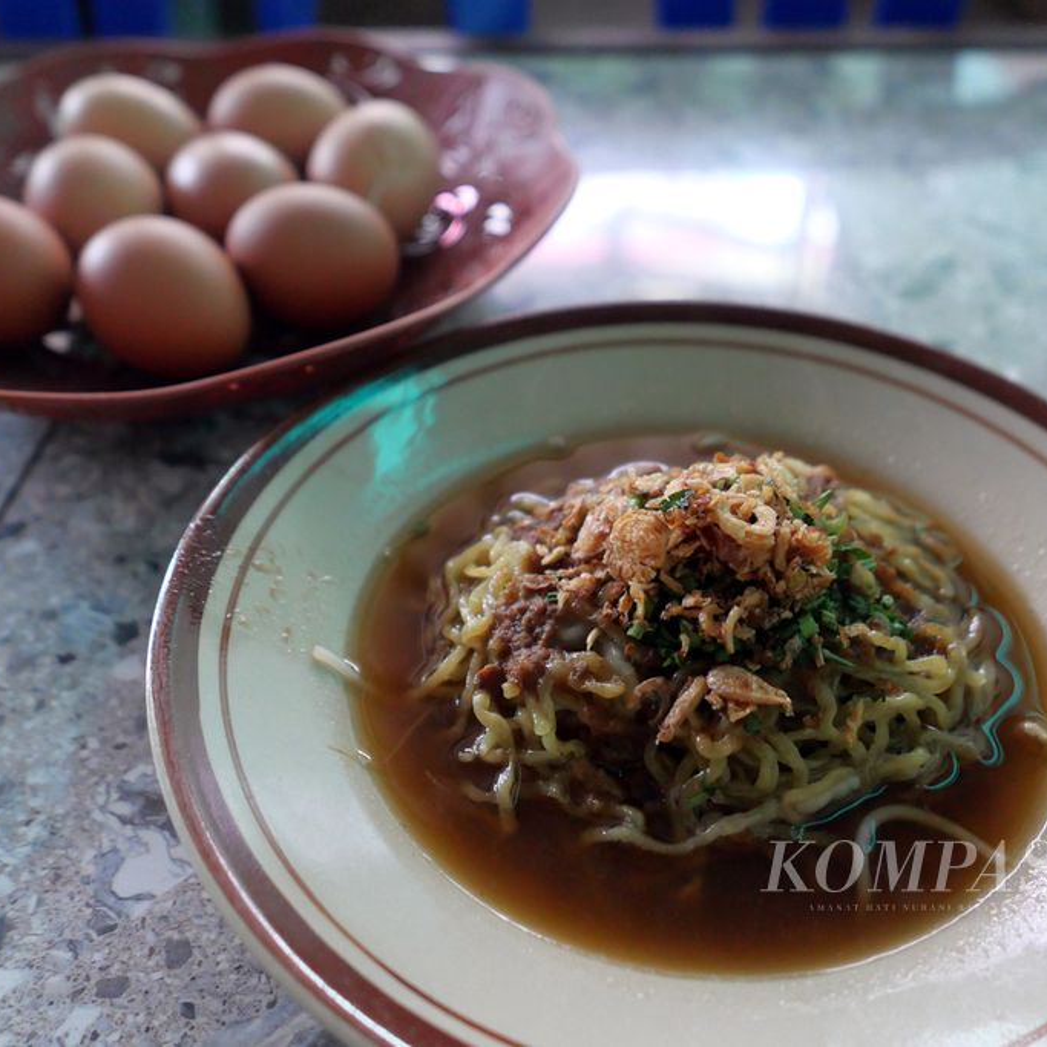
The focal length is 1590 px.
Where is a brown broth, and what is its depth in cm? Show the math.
Position in the image: (641, 880)
Edge pixels: (365, 699), (992, 880)
Apparent size = sqrt((992 - 365)**2 + (880 - 699)**2) = 653 px
Actual size ~ 13.3 cm
Distance from the camera = focal length * actual size / apparent size = 1590 * 13.3 / 653 = 32.4 cm
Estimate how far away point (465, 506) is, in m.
0.39
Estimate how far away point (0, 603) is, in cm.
37.5
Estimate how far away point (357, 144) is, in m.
0.45
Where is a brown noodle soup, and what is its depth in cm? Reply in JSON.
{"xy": [702, 707], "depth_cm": 33.4}
